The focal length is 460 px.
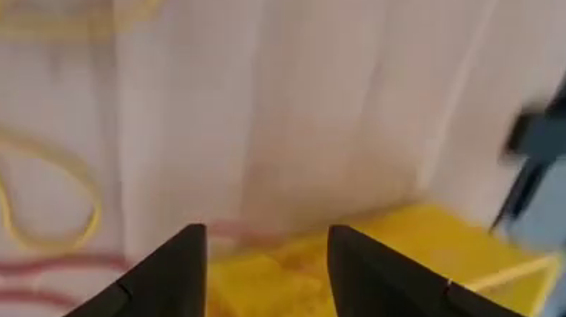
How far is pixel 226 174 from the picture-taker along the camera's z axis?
0.173m

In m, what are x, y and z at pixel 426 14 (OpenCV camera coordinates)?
(0.050, -0.051, 0.172)

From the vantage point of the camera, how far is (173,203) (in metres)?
0.170

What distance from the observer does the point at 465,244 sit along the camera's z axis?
19.2 centimetres

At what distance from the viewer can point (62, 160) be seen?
0.143m

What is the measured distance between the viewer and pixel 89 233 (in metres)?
0.162

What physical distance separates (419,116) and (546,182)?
10.7 cm

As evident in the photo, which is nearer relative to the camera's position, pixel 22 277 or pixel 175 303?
pixel 175 303

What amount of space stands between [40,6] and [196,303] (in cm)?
9.0

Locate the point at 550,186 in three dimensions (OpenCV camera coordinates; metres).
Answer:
(0.141, 0.015, 0.262)

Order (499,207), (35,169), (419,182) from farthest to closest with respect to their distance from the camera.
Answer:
(499,207), (419,182), (35,169)

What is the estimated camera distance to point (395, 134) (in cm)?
19.6

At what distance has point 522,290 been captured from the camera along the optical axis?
194 mm

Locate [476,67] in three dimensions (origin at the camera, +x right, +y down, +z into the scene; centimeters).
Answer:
(7.6, -3.6, 19.5)

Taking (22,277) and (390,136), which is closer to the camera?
(22,277)

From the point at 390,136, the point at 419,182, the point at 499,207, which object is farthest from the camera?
the point at 499,207

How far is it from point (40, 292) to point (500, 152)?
0.694ft

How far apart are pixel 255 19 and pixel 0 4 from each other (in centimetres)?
7.3

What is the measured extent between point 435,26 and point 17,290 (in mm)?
183

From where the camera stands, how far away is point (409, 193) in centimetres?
22.0

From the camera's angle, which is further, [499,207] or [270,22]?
[499,207]

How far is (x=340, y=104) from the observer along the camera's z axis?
6.97 inches

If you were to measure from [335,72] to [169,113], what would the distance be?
61 millimetres
